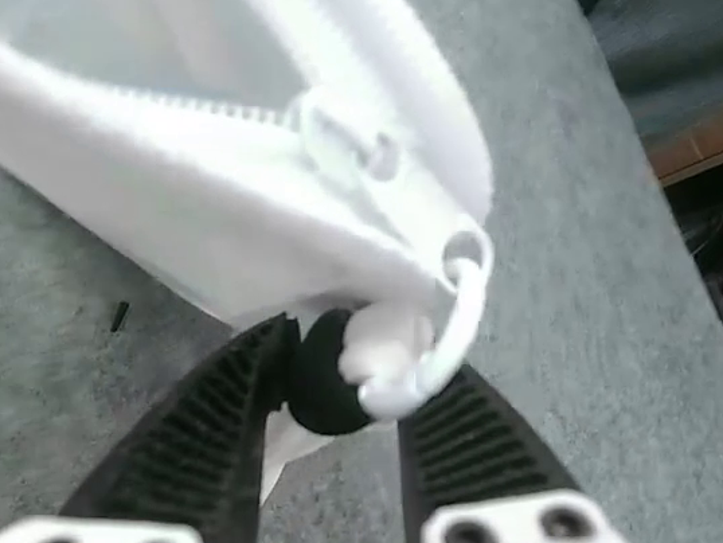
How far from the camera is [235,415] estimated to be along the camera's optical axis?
0.10 m

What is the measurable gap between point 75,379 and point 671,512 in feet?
1.05

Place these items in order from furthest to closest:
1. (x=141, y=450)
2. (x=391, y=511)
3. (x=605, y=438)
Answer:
1. (x=605, y=438)
2. (x=391, y=511)
3. (x=141, y=450)

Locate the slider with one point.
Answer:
(344, 149)

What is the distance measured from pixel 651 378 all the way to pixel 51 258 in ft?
1.08

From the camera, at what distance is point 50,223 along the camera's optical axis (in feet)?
0.79

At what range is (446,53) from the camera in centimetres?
35.9

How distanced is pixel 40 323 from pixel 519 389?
22.7cm

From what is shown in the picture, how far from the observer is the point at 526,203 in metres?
0.36

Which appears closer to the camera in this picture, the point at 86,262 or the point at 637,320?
the point at 86,262

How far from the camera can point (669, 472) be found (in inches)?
14.12

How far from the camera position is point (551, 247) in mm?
360

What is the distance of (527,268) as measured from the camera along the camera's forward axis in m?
0.35

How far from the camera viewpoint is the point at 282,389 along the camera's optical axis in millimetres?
118

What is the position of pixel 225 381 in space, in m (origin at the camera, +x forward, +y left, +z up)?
(0.107, 0.024, -0.019)

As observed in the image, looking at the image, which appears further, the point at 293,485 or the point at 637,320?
the point at 637,320

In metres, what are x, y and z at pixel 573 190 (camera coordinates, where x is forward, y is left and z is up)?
(0.381, -0.132, 0.051)
